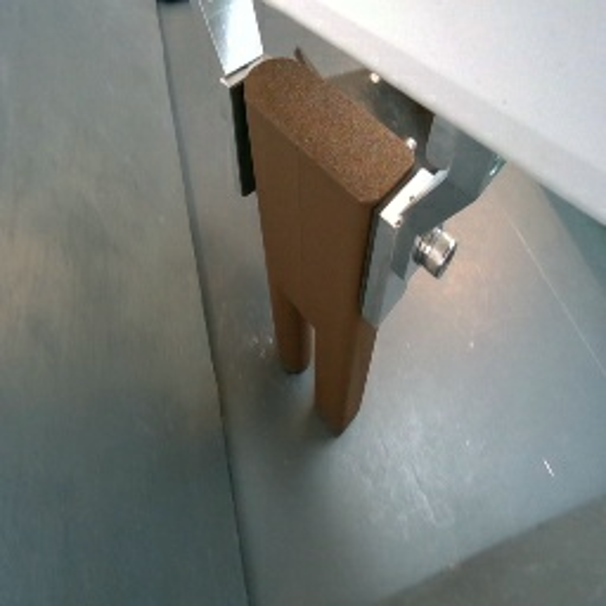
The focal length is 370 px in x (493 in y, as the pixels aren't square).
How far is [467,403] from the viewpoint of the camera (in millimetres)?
237

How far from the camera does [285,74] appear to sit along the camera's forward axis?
0.420ft

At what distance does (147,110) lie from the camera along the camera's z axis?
316mm

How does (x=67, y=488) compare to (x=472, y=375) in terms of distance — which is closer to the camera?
(x=67, y=488)

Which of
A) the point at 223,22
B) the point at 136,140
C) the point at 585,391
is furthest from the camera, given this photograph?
the point at 136,140

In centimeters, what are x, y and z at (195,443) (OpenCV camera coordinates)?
(-5.6, 5.9, 20.5)

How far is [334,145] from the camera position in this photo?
11.3 cm

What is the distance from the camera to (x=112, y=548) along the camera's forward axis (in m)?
0.155

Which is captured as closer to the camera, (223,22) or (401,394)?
(223,22)

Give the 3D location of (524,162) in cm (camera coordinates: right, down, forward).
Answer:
(4.2, -1.9, 6.7)

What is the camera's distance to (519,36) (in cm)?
6.1

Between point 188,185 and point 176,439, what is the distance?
7.15 inches

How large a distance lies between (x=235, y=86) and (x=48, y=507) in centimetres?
14.3

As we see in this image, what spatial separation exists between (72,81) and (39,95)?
3.4 centimetres

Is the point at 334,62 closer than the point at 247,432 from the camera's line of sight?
No

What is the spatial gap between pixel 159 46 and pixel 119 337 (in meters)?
0.288

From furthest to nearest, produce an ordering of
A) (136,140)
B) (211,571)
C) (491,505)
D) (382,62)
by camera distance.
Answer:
(136,140) → (491,505) → (211,571) → (382,62)

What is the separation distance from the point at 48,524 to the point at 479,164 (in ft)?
0.578

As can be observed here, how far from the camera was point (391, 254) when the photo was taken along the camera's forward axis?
11.0 cm

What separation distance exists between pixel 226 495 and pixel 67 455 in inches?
3.19

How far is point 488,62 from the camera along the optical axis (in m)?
0.065

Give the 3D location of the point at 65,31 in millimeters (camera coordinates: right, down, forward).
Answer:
(-181, -159, 286)

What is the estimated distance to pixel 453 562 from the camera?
20.1cm
